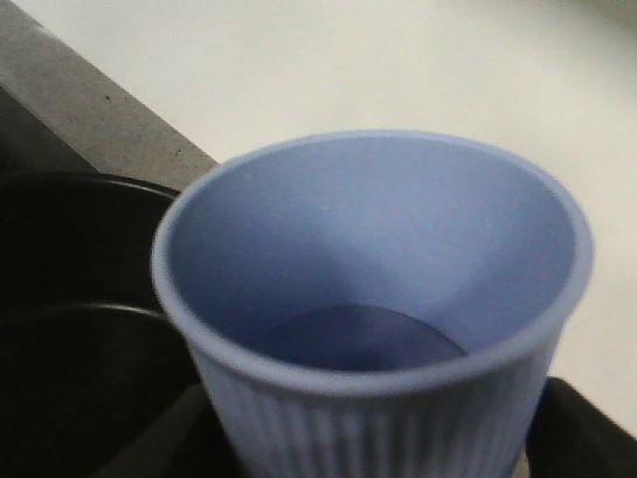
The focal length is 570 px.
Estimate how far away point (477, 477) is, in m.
0.10
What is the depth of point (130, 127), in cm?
53.9
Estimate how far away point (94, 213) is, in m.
0.28
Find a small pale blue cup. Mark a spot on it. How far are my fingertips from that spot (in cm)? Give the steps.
Where the fingertips would meet: at (381, 423), depth: about 11.7 cm
Small pale blue cup: at (375, 417), depth: about 8.4 cm
Forward = object depth - fingertip depth = 8.4 - 11.7 = -3.3 cm
Right of the fingertips: about -0.1 cm
Down from the fingertips: about -1.0 cm
Total distance = sqrt(forward^2 + right^2 + down^2) = sqrt((-3.3)^2 + (-0.1)^2 + (-1.0)^2) = 3.4 cm
